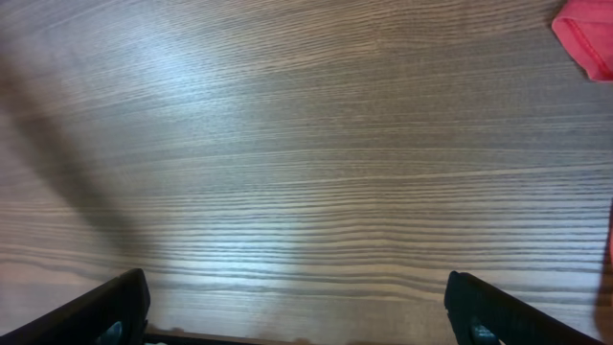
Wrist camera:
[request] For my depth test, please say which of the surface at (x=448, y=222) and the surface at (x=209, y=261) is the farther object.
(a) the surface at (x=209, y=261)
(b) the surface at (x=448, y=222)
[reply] a
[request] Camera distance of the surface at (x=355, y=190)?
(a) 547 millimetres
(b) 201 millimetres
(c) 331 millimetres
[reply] c
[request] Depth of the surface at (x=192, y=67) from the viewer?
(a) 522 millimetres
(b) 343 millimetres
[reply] b
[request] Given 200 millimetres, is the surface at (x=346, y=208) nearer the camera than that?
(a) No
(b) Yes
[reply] a
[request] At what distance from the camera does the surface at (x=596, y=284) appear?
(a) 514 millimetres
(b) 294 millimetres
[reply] b
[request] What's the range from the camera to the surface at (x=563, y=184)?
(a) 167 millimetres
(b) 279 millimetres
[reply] b
